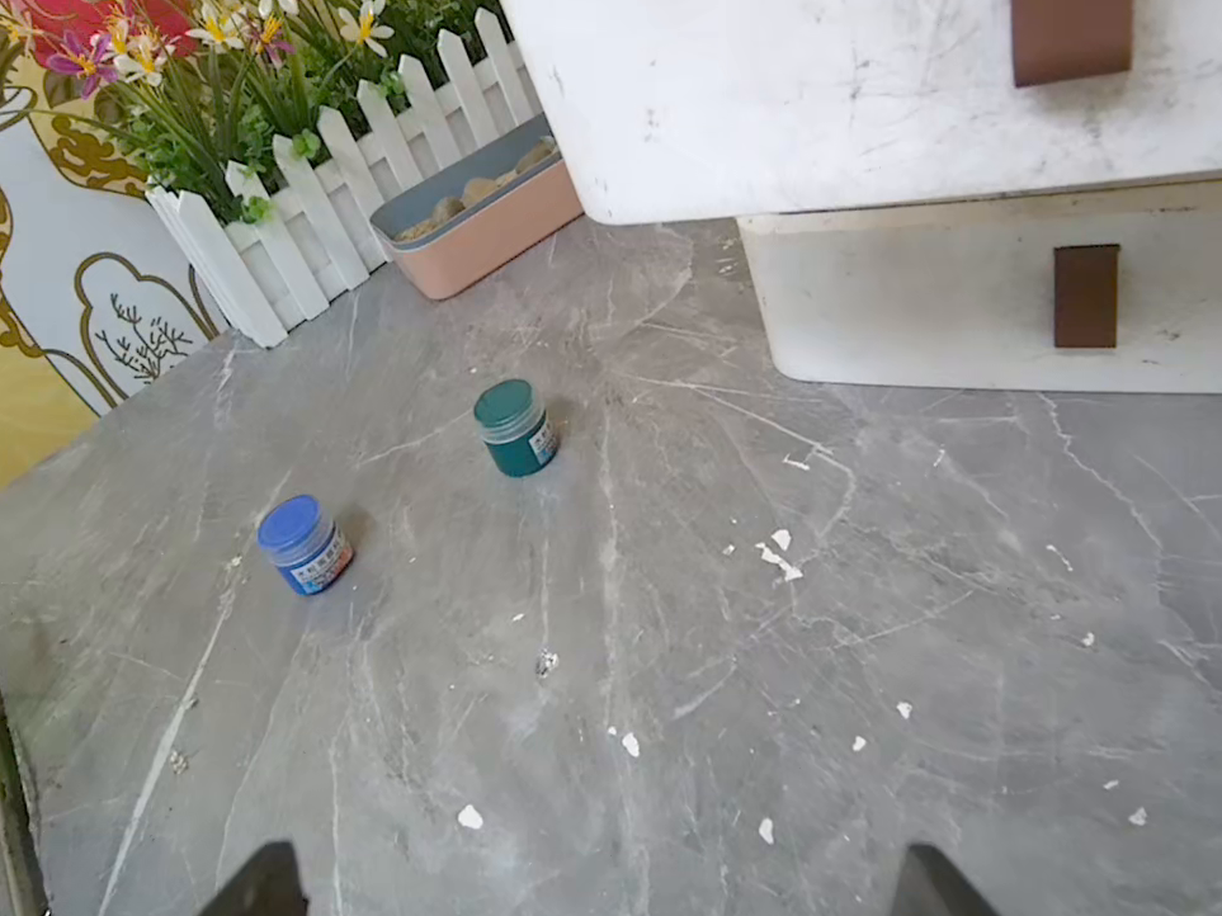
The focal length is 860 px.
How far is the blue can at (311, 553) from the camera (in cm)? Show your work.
True span ≈ 4.1 cm
Edges: (275, 509), (334, 581)
Span in pixels = sqrt((334 - 275)^2 + (581 - 509)^2) = 93 px
Distance = focal length * true span / span in pixels = 860 * 4.1 / 93 = 37.9 cm
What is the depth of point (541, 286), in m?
0.54
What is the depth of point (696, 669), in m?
0.30
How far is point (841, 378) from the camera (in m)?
0.39
